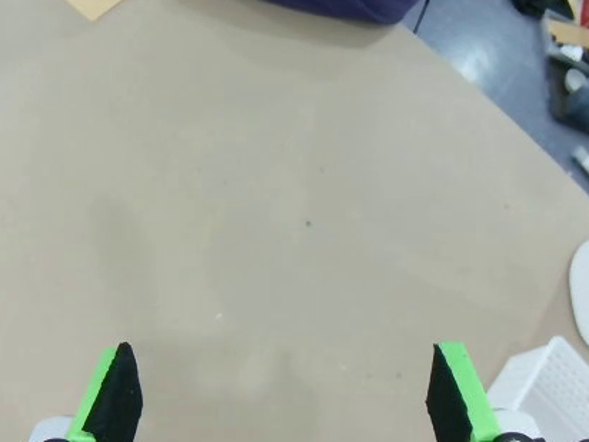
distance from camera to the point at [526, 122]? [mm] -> 1664 mm.
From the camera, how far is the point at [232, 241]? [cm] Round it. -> 43 cm.
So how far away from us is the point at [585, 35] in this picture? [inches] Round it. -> 68 in.
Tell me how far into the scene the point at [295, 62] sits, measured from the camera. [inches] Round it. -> 20 in.
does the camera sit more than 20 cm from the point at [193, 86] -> Yes.
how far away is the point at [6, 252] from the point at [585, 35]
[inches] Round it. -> 82 in.
